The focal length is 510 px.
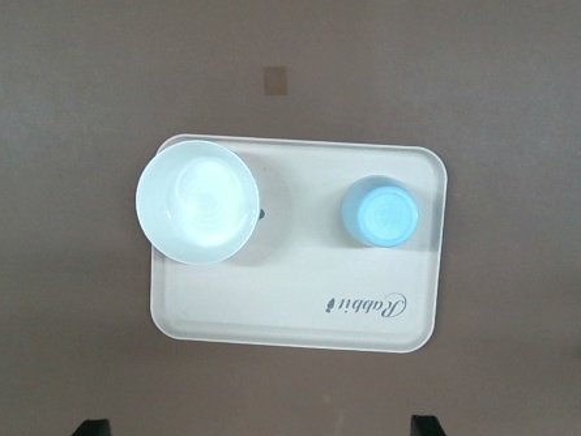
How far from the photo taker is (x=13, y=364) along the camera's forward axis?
560 mm

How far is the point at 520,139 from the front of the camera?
0.53m

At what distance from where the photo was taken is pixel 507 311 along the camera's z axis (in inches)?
21.28

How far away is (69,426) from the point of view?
563mm

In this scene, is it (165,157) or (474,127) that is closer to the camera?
(165,157)

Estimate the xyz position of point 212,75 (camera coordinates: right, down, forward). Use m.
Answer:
(-0.081, -0.148, 0.532)

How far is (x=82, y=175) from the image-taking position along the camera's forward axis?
54.3 cm

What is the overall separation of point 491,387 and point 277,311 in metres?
0.25

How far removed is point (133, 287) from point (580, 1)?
55.3 centimetres

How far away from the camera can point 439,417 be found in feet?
1.81

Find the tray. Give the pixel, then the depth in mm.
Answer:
(298, 266), 542 mm

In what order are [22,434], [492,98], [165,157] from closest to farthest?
[165,157] < [492,98] < [22,434]

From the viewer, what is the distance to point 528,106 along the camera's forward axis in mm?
525

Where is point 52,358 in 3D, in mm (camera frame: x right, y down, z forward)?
(-265, 157, 558)

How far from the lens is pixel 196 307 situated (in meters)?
0.55

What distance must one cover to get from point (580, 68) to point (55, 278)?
0.60m

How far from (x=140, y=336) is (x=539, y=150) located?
47.2 cm
